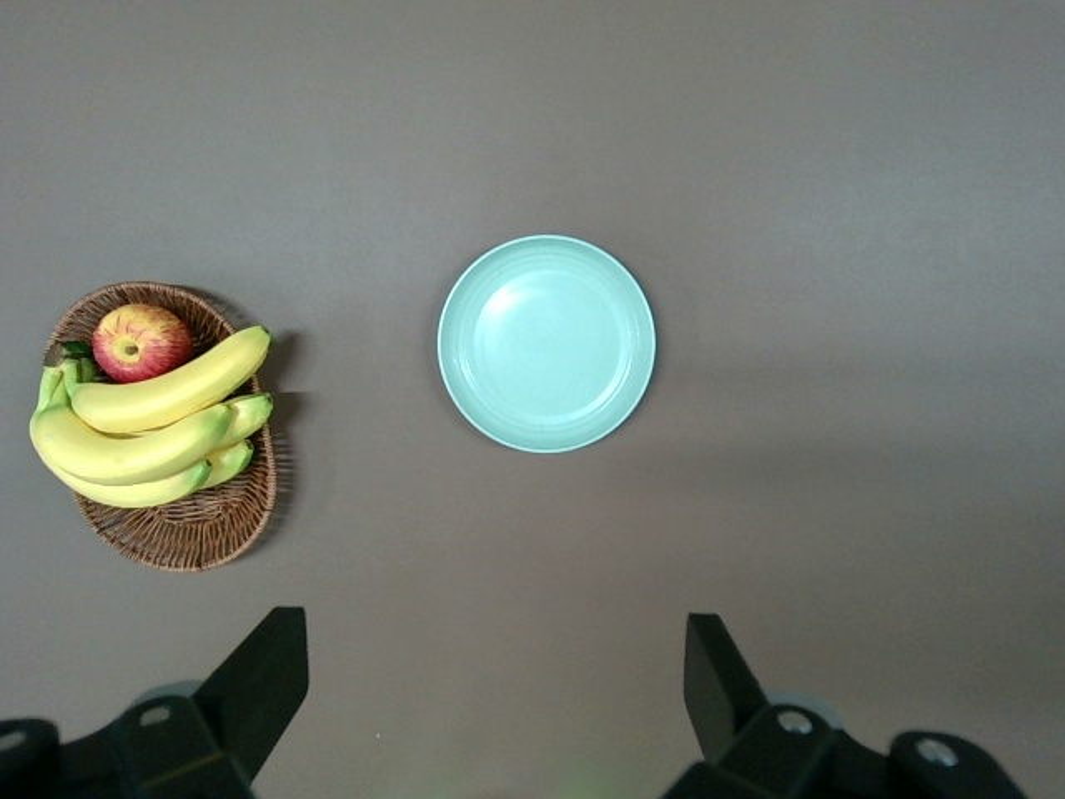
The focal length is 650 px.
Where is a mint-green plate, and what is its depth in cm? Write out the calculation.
Position in the image: (544, 342)
Edges: (438, 343), (654, 343)
Size in pixels = 654 - 438 = 216 px
True size ≈ 19.9 cm
Distance from the camera = focal length × true size / size in pixels = 650 × 19.9 / 216 = 59.9 cm
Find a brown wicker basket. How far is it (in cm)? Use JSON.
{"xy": [193, 533], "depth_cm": 63.6}
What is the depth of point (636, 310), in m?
0.592
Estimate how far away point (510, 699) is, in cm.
67.6
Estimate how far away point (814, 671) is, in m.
0.665
